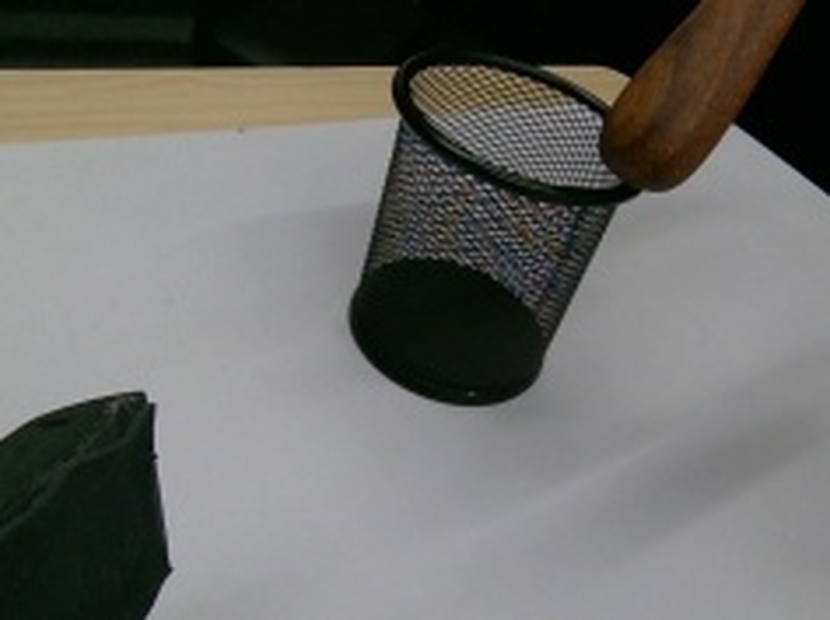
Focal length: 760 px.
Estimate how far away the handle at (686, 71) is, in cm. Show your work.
True size ≈ 2.7 cm
Opposite edges: (656, 50), (736, 107)
Size in the image = √((736 - 656)² + (107 - 50)²) = 98 px
Distance from the camera = focal length × true size / size in the image = 760 × 2.7 / 98 = 20.9 cm
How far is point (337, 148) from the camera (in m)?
0.40
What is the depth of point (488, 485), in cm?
27.2
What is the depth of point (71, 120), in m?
0.37
